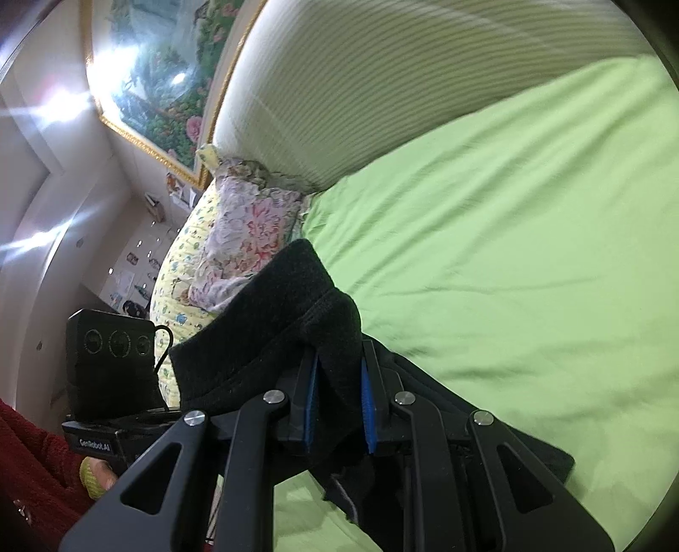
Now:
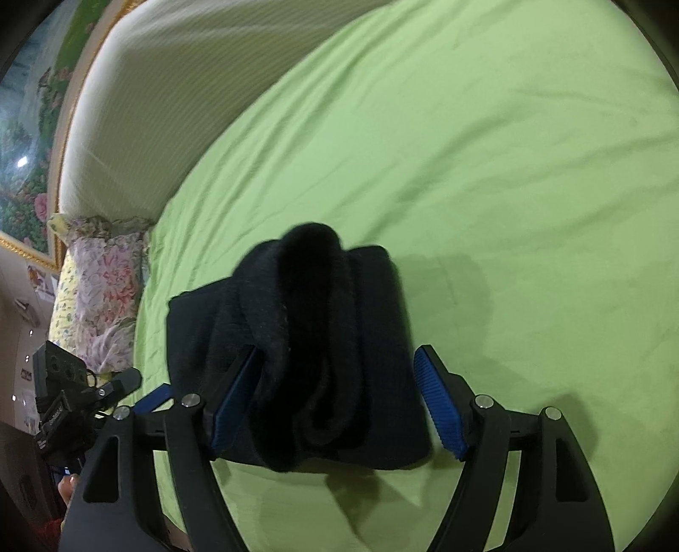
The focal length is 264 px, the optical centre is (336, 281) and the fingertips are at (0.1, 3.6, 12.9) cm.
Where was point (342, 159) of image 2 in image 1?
[582, 277]
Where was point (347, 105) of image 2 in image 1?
[599, 192]
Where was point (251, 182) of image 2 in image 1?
[458, 219]
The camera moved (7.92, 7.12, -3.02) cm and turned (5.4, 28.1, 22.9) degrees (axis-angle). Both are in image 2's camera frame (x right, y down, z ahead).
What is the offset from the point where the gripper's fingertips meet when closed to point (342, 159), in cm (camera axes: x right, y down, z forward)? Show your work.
Match in image 1: (582, 277)
Lens distortion: too large to triangulate
Depth by eye ~ 23.1 cm
Right of the camera ~ 0.6 cm
Down from the camera ~ -11.5 cm
From the fingertips = (right, down, depth) - fingertips = (0.6, -11.5, 23.1) - (0.1, 3.6, 12.9) = (0.5, -15.1, 10.2) cm
Between the fingers? no
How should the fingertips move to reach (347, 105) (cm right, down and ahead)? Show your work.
Match in image 1: (599, 192)
Lens distortion: too large to triangulate
Depth by eye ~ 24.7 cm
Right of the camera ~ 1.2 cm
Down from the camera ~ -19.7 cm
From the fingertips = (right, down, depth) - fingertips = (1.2, -19.7, 24.7) - (0.1, 3.6, 12.9) = (1.1, -23.3, 11.8) cm
Between the fingers? no
